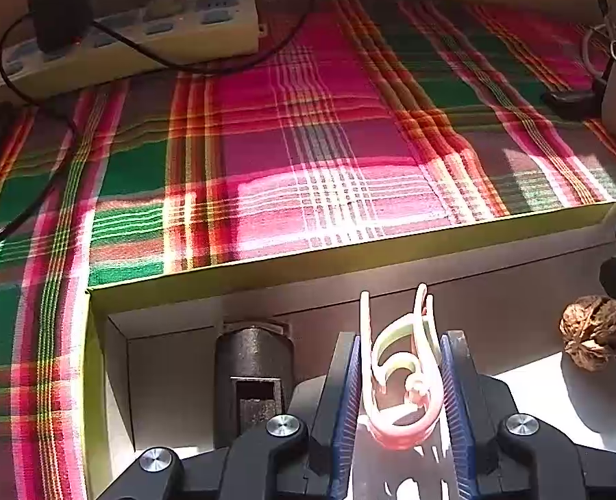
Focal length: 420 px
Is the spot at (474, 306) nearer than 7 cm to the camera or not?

no

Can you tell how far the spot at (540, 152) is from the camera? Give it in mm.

It's roughly 218 mm from the lens.

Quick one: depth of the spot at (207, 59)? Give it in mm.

Estimated at 268 mm.

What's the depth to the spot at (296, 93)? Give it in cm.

Roughly 24.4 cm from the viewpoint.

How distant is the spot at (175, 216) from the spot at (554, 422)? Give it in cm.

They're about 17.7 cm apart.

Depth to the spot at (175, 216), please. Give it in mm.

184 mm from the camera.

